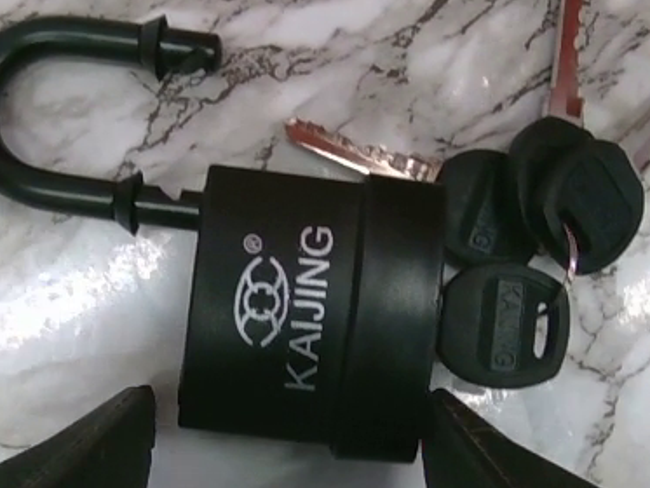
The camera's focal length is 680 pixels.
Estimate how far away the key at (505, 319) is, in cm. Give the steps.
Physical size ≈ 2.6 cm
Opposite edges: (497, 388), (512, 263)
Size in the image = √((512 − 497)² + (388 − 263)²) = 126 px
Distance from the camera = focal length × physical size / size in the image = 680 × 2.6 / 126 = 14.0 cm
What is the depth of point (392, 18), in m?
0.153
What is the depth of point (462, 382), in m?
0.161
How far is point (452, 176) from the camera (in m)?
0.151
